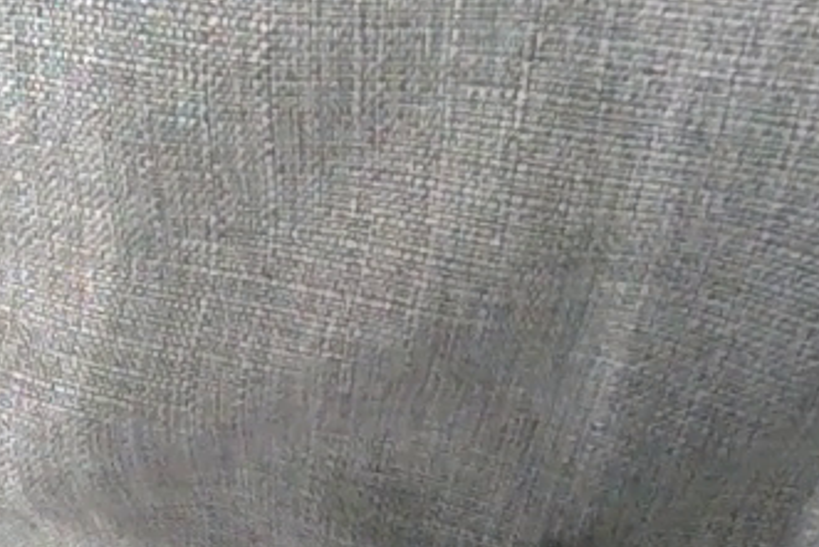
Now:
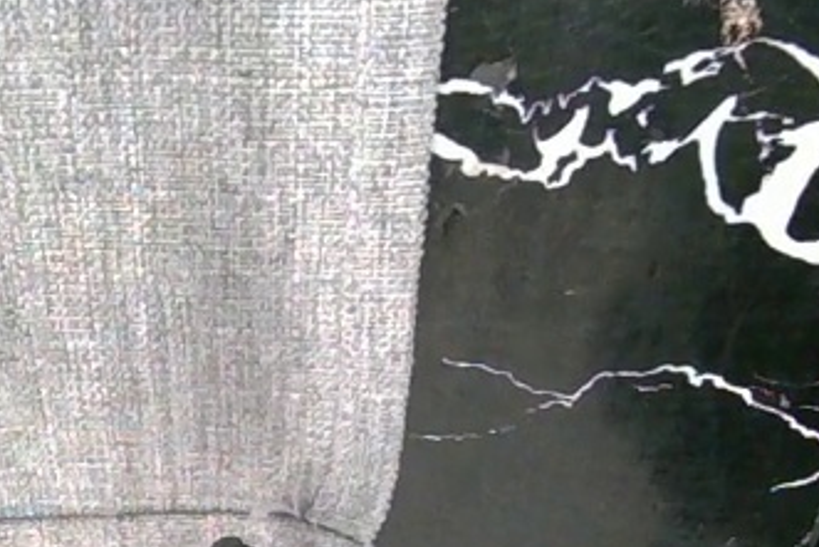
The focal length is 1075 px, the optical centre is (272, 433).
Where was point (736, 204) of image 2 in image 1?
out of view
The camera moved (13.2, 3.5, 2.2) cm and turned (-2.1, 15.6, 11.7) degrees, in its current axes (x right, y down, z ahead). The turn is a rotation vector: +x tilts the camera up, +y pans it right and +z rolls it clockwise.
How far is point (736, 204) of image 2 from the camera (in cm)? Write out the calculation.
Match in image 1: out of view, so can't triangulate
Depth by eye: about 13.4 cm
